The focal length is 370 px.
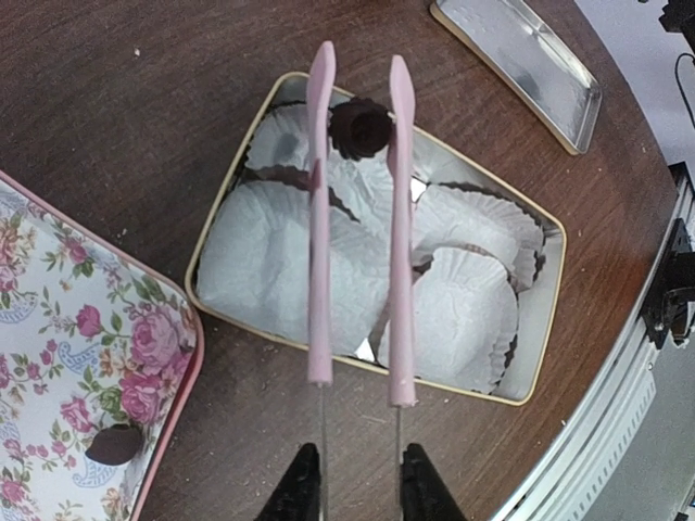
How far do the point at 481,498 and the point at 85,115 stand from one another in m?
0.367

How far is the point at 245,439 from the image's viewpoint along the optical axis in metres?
0.178

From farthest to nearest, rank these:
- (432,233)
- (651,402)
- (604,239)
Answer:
(651,402)
(604,239)
(432,233)

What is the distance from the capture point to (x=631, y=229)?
0.323 meters

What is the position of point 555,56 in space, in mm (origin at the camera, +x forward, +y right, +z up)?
(301, 209, 225)

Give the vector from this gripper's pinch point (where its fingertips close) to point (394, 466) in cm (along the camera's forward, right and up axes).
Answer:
(11.4, 2.3, -6.9)

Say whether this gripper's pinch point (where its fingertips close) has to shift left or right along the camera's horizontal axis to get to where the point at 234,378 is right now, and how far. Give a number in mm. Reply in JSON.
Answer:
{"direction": "left", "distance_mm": 65}

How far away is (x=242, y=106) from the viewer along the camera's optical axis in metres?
0.190

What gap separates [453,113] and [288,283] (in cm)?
16.9

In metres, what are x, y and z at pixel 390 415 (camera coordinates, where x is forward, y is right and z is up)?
(0.208, 0.020, -0.087)

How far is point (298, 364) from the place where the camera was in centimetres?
19.2

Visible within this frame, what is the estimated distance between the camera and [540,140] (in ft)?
0.902

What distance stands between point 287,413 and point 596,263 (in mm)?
293

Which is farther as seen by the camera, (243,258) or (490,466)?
(490,466)

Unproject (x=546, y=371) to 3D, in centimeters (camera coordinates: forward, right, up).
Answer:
(25.7, 15.1, -8.0)

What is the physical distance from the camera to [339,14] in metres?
0.216

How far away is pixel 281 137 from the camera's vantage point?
0.163m

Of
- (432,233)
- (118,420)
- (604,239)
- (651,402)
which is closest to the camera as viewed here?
(118,420)

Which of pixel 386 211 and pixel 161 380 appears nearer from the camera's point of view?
pixel 161 380

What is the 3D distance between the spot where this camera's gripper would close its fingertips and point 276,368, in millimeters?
104

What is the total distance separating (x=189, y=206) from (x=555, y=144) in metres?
0.297

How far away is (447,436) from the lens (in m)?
0.221

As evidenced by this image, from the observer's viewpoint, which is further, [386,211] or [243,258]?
[386,211]

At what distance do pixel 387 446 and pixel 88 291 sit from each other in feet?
0.621

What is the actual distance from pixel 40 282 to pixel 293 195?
14.1cm

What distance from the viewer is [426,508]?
2.45 inches

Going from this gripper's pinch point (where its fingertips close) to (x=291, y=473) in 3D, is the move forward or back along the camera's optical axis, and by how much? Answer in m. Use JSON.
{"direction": "back", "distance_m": 0.018}
